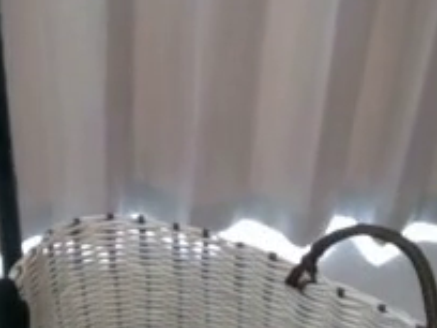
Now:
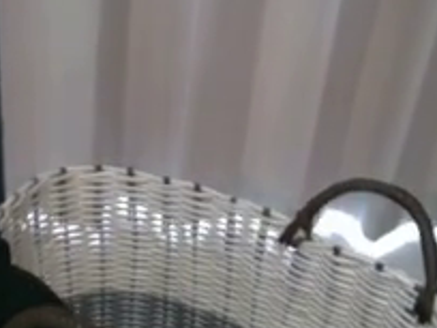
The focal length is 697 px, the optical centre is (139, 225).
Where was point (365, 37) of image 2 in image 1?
[367, 62]
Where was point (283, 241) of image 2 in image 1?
[289, 283]
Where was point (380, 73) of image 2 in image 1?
[384, 96]
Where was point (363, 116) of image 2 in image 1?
[370, 137]
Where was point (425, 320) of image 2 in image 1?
out of view
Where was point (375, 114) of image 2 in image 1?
[382, 135]
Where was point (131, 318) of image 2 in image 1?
out of view
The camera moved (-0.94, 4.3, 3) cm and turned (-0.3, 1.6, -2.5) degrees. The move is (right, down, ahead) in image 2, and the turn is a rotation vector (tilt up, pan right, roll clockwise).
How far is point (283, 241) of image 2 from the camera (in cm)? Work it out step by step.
Same point in image 1: (289, 283)
Lens distortion: small
Without the rotation = (289, 283) rotated by (0.3, -1.6, 2.5) degrees = (266, 285)
Parallax in y = 285 - 241 = 44 px
Pixels from centre = 285 - 225 = 60 px
Depth = (focal length × move down - pixels from centre × move ahead) / parallax = (697 × 4.3 - 60 × 3) / 44 = (2997.1 - 180) / 44 = 2817.1 / 44 = 64.0 cm
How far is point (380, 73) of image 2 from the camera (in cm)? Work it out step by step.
Same point in image 1: (384, 96)
Lens distortion: small
Without the rotation = (384, 96) rotated by (0.3, -1.6, 2.5) degrees = (368, 104)
Parallax in y = 104 - 73 = 31 px
Pixels from centre = 104 - 225 = -121 px
Depth = (focal length × move down - pixels from centre × move ahead) / parallax = (697 × 4.3 - (-121) × 3) / 31 = (2997.1 - (-363)) / 31 = 3360.1 / 31 = 108.4 cm
